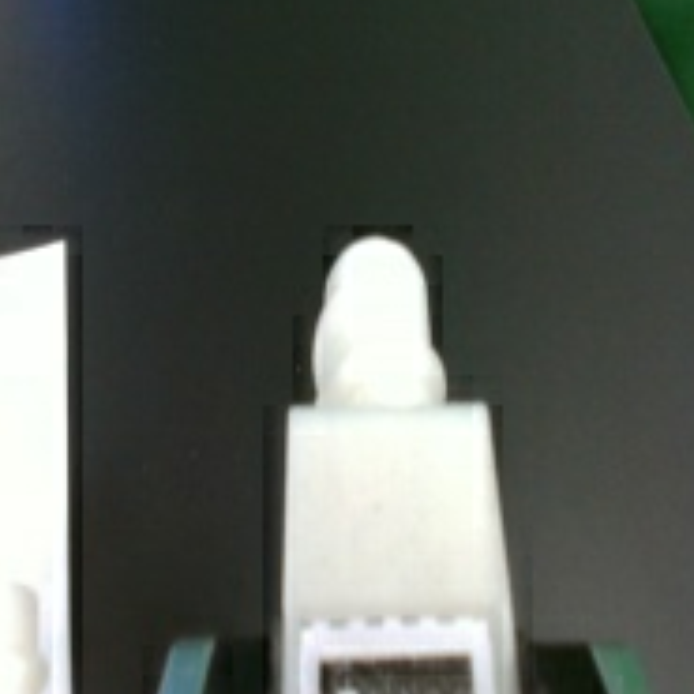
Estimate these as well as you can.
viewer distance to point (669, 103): 25.6 centimeters
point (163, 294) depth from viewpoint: 19.8 centimeters
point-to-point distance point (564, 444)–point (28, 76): 21.0 centimeters
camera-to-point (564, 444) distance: 18.9 centimeters
